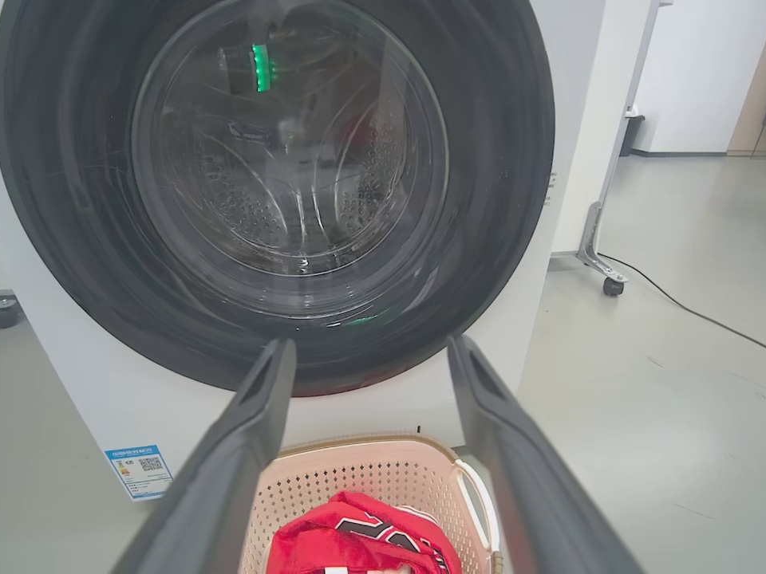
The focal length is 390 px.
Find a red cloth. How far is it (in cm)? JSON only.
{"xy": [355, 535], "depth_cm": 42.2}
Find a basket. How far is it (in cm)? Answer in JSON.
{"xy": [398, 467], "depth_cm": 50.5}
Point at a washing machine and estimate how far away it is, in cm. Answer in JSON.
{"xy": [253, 168], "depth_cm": 40.8}
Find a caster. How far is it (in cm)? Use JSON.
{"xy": [610, 285], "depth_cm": 109.6}
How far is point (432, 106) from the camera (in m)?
0.370
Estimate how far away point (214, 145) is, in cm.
38.6
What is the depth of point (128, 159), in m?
0.344
